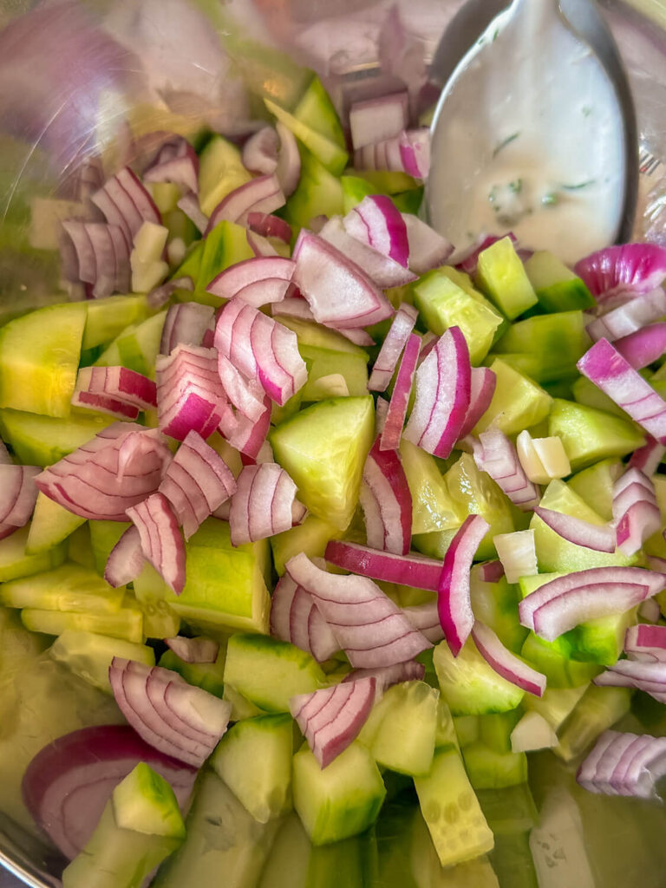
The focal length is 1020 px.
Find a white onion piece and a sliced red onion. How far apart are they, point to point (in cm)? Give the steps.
White onion piece: pixel (357, 623), depth ≈ 20.4 cm
Sliced red onion: pixel (90, 780), depth ≈ 19.3 cm
Difference across the image ≈ 5.8 cm
Depth difference = 20.4 − 19.3 = 1.1 cm
Total distance = √(difference across the image² + depth difference²) = √(5.8² + 1.1²) = 5.9 cm
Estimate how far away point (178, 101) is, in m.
0.265
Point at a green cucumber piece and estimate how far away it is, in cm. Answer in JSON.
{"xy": [327, 453], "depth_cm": 20.4}
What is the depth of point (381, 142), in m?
0.280
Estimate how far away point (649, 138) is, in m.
0.262
